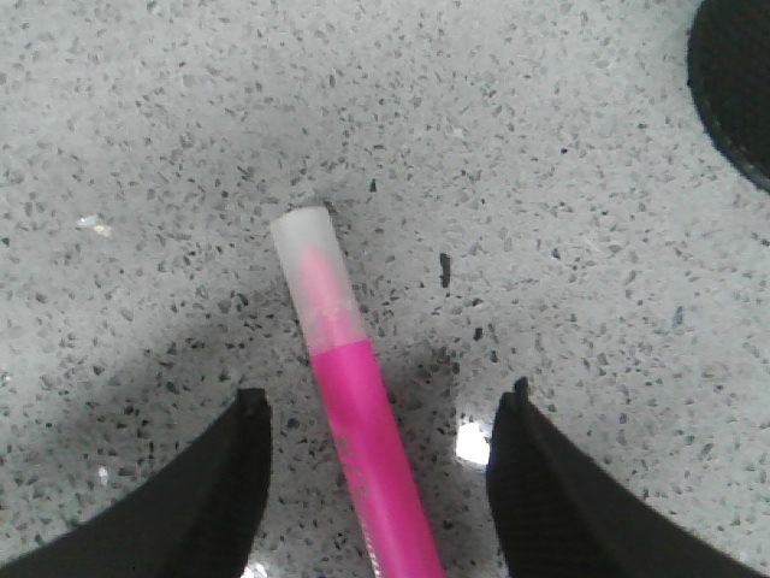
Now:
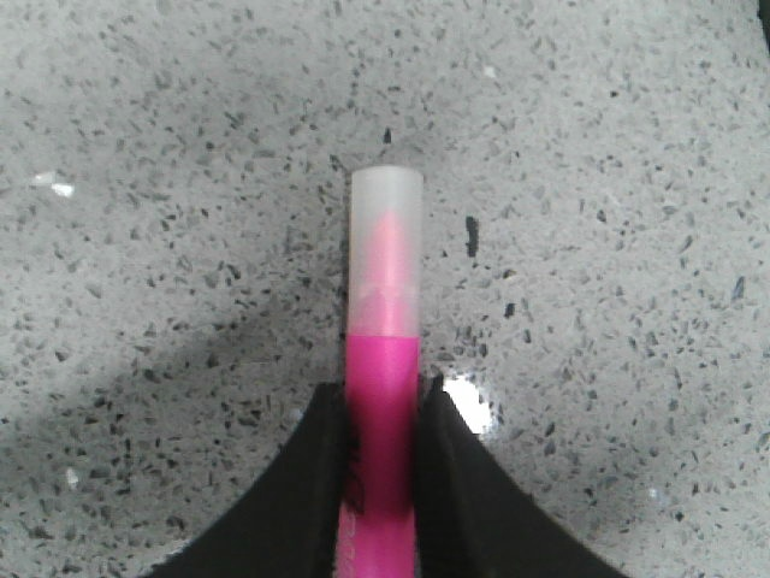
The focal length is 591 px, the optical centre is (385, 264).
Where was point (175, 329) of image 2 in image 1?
[193, 347]
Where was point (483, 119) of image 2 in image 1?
[453, 172]
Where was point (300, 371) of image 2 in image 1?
[298, 385]
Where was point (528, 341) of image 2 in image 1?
[495, 360]
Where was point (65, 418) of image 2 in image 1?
[99, 423]
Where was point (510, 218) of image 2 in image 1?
[478, 255]
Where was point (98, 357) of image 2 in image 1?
[128, 371]
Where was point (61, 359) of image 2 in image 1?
[98, 372]
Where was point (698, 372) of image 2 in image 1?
[644, 389]
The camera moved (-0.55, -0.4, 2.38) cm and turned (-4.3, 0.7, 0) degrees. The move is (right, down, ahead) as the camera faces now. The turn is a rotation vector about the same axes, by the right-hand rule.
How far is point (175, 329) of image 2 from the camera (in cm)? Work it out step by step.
Match in image 1: (193, 347)
Lens distortion: small
Without the rotation = (193, 347) rotated by (4.3, -0.7, 0) degrees = (186, 302)
Shift in y = 302 − 329 = -27 px
Pixels from centre = 302 − 264 = 38 px
Depth = (focal length × move down − pixels from centre × move ahead) ÷ shift = (591 × (-0.4) − 38 × 2.38) ÷ (-27) = (-236.4 − 90.44) ÷ (-27) = -326.84 ÷ (-27) = 12.1 cm
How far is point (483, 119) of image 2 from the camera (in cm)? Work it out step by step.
Match in image 1: (453, 172)
Lens distortion: small
Without the rotation = (453, 172) rotated by (4.3, -0.7, 0) degrees = (447, 126)
Shift in x = 447 − 483 = -36 px
Pixels from centre = 447 − 385 = 62 px
Depth = (focal length × move right − pixels from centre × move ahead) ÷ shift = (591 × (-0.55) − 62 × 2.38) ÷ (-36) = (-325.05 − 147.56) ÷ (-36) = -472.61 ÷ (-36) = 13.1 cm
